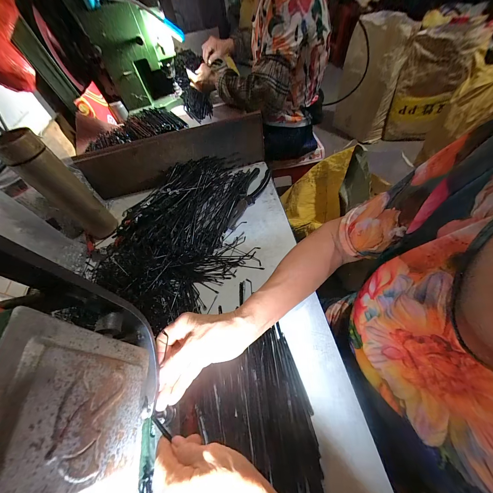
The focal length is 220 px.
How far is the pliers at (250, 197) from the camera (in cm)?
49.0
